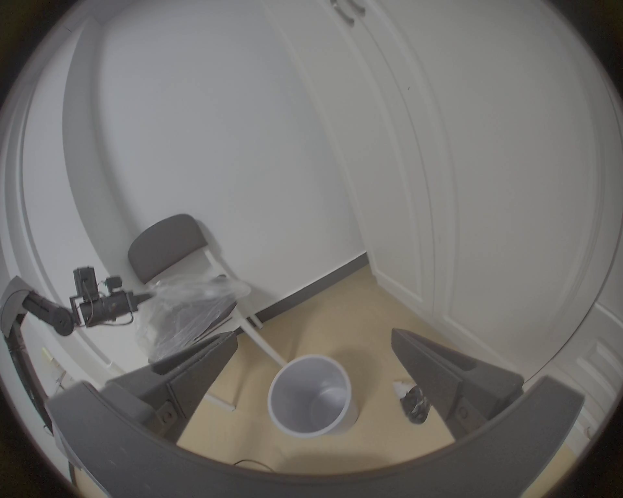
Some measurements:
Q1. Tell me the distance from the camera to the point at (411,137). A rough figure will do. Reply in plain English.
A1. Looks like 28 cm.

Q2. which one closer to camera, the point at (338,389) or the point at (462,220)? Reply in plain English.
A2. The closer one is the point at (462,220).

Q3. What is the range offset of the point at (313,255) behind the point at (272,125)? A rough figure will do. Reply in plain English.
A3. Around 28 cm, I think.

